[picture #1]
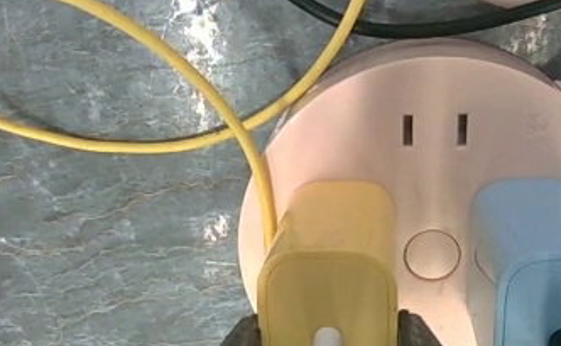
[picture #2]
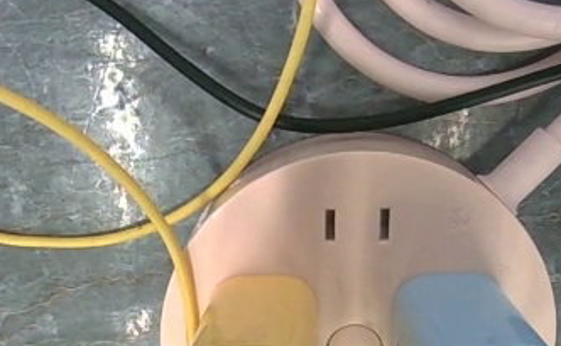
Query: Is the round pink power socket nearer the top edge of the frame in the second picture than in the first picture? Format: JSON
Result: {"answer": "no"}
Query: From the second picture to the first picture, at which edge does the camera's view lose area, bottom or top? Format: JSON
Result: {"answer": "top"}
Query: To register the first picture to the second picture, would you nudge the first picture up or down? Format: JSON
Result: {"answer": "down"}
